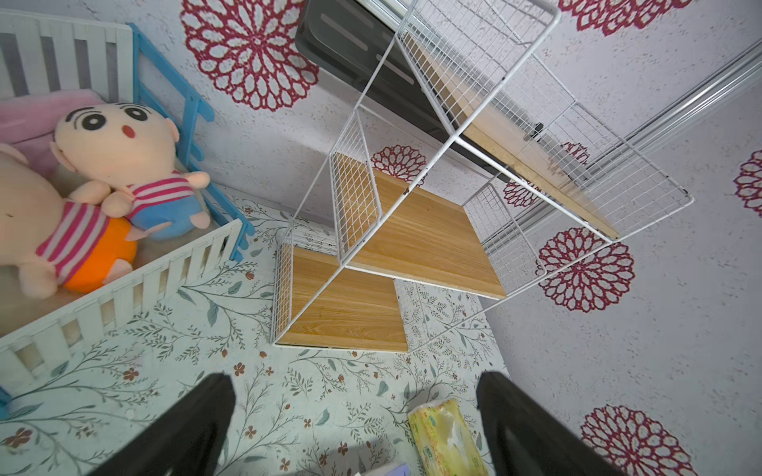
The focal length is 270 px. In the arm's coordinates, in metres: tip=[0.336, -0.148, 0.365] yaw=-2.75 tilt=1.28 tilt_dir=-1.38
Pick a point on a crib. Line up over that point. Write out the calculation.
Crib: pixel (80, 319)
Going straight down, the gripper lands at: (200, 465)
Offset right in the picture ≈ -0.163 m
Offset up in the picture ≈ 0.101 m
Picture right, in the arm's axes = (cos(yaw), sin(yaw)) = (cos(-2.75), sin(-2.75)) = (-0.924, -0.382)
Picture up, in the arm's axes = (-sin(yaw), cos(yaw)) = (0.382, -0.924)
Move = offset right × picture right + offset up × picture up = -0.163 × (-0.924, -0.382) + 0.101 × (0.382, -0.924) = (0.189, -0.031) m
New position = tip + move = (0.336, -0.148) + (0.189, -0.031) = (0.525, -0.179) m
Length of the move = √(0.189² + (-0.031)²) = 0.192 m
Lined up before the move (within 0.02 m)? 0.192 ≥ 0.02, so no
